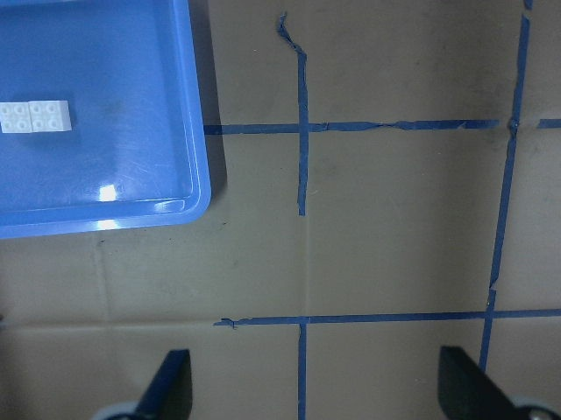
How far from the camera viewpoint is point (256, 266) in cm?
49.7

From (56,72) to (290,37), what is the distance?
253 mm

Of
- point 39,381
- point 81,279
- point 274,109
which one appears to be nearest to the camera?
point 274,109

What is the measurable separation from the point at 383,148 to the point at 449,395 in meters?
0.356

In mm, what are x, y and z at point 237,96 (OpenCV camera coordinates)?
(-49, -124, 444)

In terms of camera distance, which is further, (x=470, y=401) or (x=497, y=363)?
(x=497, y=363)

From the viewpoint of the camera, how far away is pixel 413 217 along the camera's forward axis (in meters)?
0.483

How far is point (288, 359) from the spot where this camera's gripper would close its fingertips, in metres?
0.396

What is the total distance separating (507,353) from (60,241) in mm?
583

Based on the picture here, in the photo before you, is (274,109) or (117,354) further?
(117,354)

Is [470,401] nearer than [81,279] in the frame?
Yes

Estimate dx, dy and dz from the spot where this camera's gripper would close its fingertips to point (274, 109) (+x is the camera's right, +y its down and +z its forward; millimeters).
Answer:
(-20, -168, 288)

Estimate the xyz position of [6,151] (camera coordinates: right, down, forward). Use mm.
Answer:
(-310, -66, 457)

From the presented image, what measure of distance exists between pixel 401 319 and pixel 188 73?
1.267ft

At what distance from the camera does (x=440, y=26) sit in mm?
429

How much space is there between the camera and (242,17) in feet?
1.391

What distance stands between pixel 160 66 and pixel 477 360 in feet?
1.749

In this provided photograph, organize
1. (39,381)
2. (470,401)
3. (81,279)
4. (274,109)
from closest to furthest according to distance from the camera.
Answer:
(470,401), (274,109), (81,279), (39,381)

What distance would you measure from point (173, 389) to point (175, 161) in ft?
1.203

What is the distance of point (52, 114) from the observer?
0.427m

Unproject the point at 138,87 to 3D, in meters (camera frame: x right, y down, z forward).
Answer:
(-0.156, -0.132, 0.440)

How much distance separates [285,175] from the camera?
1.535 feet

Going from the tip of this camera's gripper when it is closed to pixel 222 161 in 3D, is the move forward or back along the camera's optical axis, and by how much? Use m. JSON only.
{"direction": "forward", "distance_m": 0.302}

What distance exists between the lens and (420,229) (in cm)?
48.7

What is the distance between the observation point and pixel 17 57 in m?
0.431

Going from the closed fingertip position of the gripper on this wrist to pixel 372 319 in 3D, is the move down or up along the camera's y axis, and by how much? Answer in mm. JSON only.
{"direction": "down", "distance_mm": 82}

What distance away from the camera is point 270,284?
0.504m
